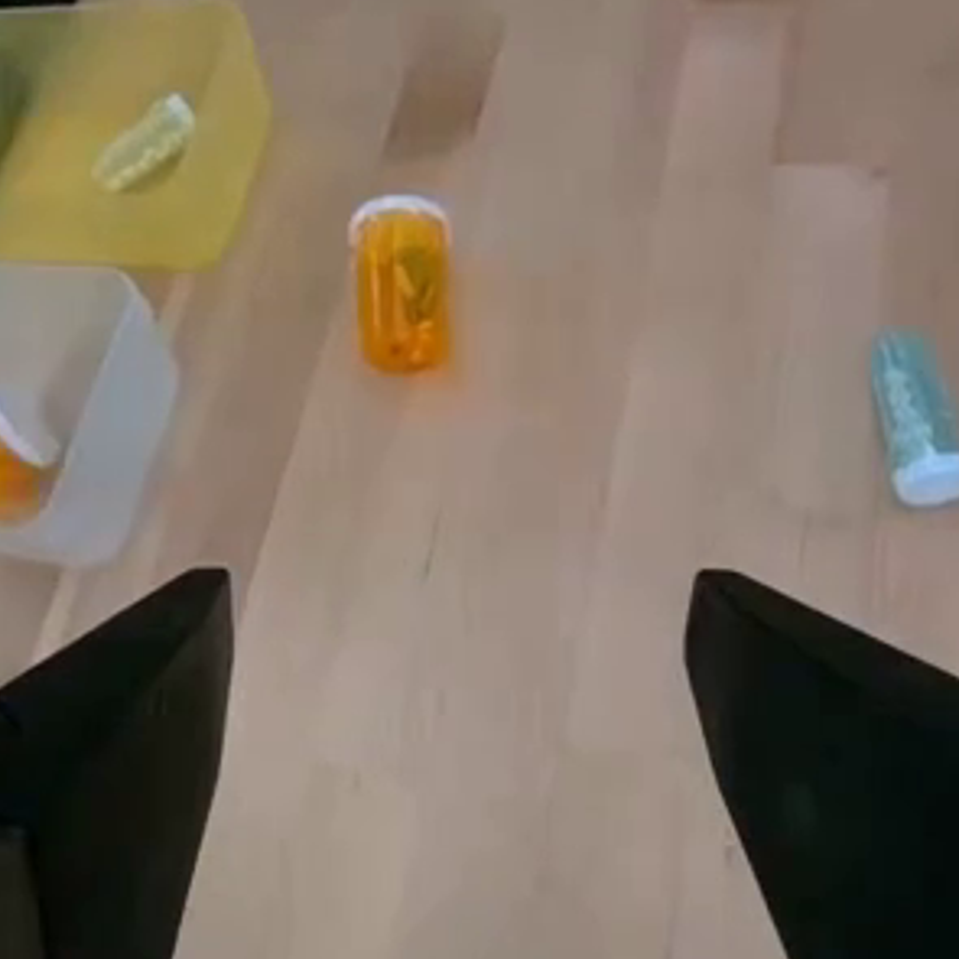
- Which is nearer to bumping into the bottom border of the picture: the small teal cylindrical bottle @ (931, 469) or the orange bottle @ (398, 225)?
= the small teal cylindrical bottle
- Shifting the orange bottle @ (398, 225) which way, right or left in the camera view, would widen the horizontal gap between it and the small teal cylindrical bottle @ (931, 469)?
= left
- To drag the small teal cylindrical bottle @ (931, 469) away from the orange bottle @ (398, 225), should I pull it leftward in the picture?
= no
